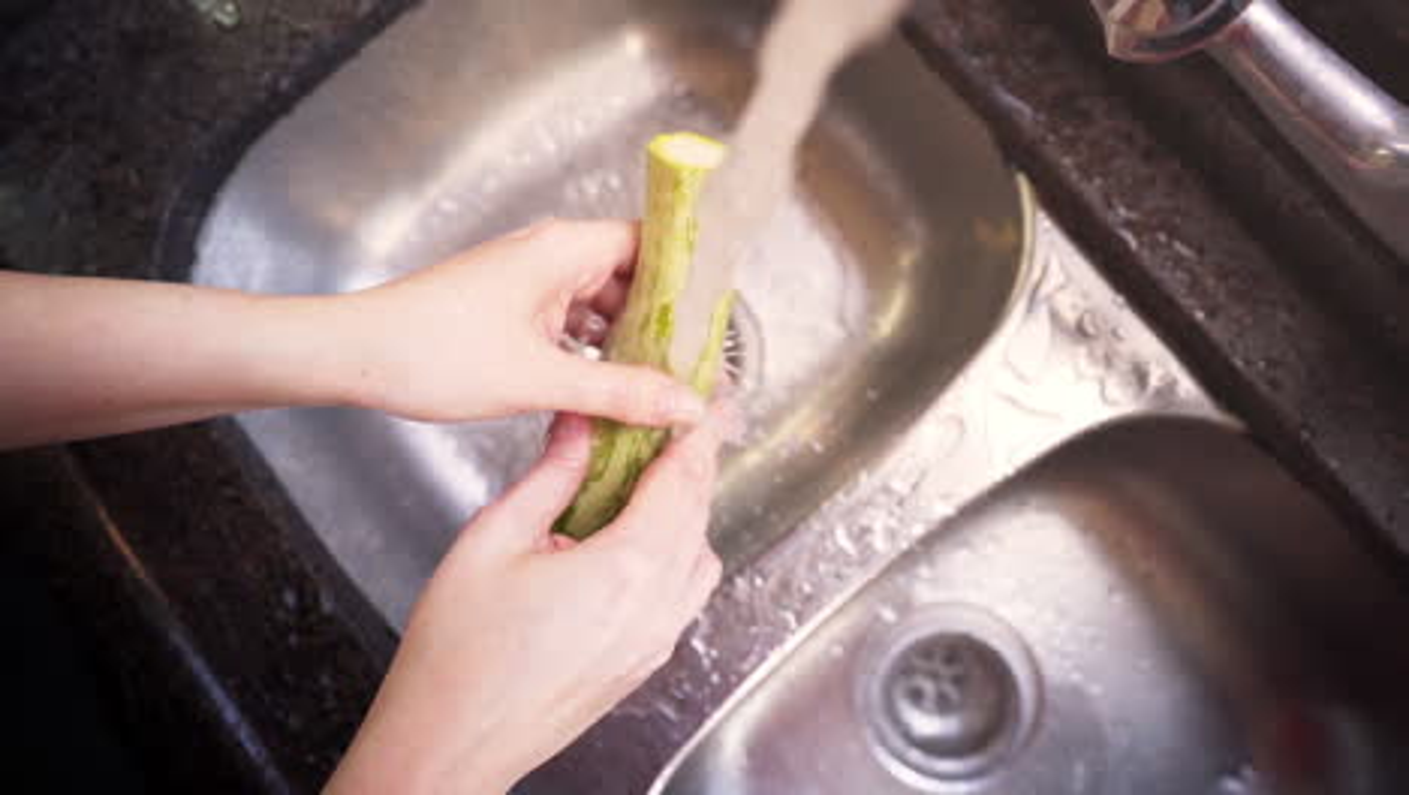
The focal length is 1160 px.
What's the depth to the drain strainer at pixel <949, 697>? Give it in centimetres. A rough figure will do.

About 70 centimetres.

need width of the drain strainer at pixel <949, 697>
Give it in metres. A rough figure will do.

I'd say 0.11 metres.

